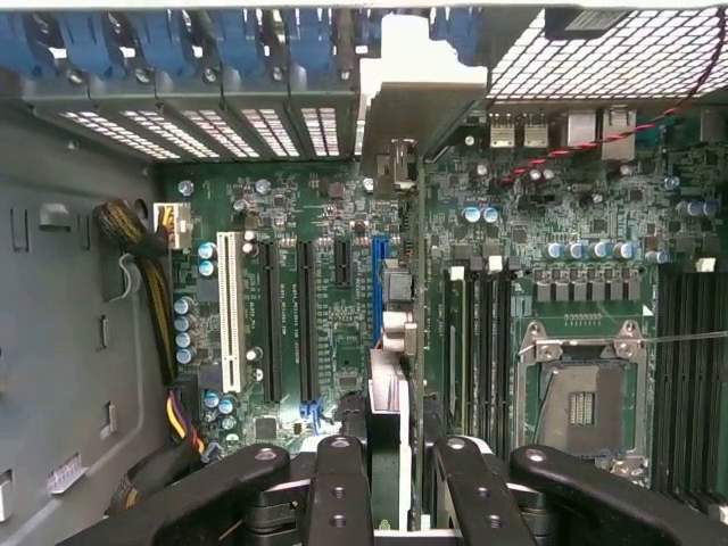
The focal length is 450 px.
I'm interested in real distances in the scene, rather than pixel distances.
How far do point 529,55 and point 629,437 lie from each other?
223 mm

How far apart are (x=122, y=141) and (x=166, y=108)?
0.056 m

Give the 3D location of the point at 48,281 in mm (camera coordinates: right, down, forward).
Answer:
(-111, 1, 157)

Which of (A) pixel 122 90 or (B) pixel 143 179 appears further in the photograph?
(B) pixel 143 179

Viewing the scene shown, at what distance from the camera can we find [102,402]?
190mm

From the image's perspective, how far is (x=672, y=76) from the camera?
0.180 metres

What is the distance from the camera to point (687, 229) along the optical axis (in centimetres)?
25.3

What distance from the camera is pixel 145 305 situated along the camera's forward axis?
22.9 centimetres

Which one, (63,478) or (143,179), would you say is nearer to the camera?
(63,478)

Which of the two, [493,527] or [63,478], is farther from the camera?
[63,478]

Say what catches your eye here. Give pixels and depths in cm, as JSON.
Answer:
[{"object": "processor socket", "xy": [580, 394], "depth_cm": 25.7}, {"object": "gpu", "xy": [393, 438], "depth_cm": 12.1}]

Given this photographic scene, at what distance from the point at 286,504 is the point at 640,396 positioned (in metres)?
0.242

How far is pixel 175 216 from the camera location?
22.2 centimetres

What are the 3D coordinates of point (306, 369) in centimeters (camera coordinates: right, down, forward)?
(-3.1, 5.0, 24.9)

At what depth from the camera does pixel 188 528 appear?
0.081 metres

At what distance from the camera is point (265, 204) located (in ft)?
0.804

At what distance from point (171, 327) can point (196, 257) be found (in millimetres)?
40

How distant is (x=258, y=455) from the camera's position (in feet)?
0.330
